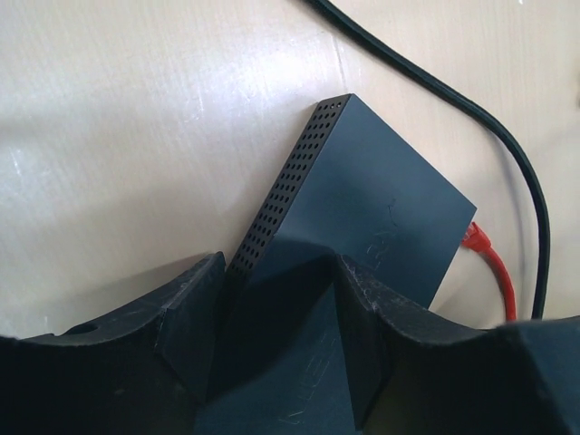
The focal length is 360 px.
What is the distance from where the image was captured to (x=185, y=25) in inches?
5.17

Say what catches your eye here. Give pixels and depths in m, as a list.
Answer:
- switch [372, 208]: 0.152 m

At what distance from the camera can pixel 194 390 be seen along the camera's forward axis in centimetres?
10.9

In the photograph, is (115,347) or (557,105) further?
(557,105)

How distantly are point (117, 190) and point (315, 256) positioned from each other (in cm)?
7.9

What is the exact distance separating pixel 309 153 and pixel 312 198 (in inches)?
0.75

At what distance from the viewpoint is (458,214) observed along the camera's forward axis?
17.7 centimetres

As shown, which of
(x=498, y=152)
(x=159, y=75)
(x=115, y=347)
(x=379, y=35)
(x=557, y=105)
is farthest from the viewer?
(x=557, y=105)

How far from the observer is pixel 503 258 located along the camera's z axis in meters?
0.243

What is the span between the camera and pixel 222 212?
14.9 centimetres

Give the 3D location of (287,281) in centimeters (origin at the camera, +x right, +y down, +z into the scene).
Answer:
(-0.2, 2.3, 13.9)

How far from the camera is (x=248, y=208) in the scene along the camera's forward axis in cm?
15.4

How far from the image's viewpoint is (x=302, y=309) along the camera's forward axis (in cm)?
14.4

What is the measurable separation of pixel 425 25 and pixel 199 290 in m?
0.173

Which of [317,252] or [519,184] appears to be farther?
[519,184]

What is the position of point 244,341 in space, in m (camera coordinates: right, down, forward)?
(-0.018, 0.045, 0.135)

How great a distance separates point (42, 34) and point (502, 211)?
258 millimetres

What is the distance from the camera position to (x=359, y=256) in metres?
0.153
